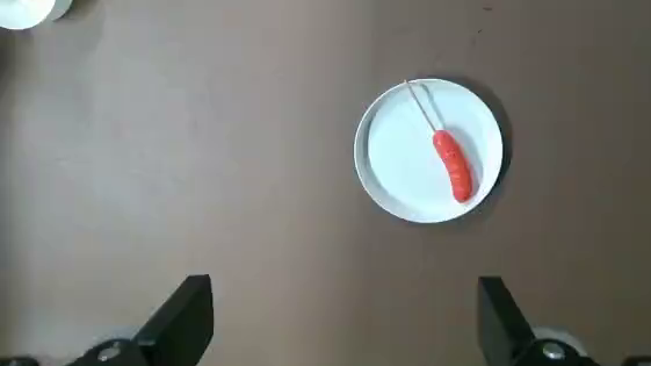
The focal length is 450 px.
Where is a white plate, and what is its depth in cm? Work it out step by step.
Position in the image: (400, 170)
Opposite edges: (354, 151), (503, 151)
Size in the image = 503 - 354 = 149 px
True size ≈ 18.4 cm
Depth = focal length × true size / size in the image = 450 × 18.4 / 149 = 55.6 cm
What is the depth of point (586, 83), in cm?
54.4
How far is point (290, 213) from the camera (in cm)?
60.4
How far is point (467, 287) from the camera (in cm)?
60.0
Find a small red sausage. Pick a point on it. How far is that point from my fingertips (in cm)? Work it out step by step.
Where the fingertips would meet: pixel (348, 280), depth ≈ 15.6 cm
Small red sausage: pixel (447, 146), depth ≈ 54.4 cm
Ahead = object depth - fingertip depth = 54.4 - 15.6 = 38.8 cm
Right of the fingertips ≈ 9.9 cm
Down from the fingertips ≈ -2.5 cm
Straight-line distance = √(ahead² + right² + down²) = √(38.8² + 9.9² + (-2.5)²) = 40.1 cm
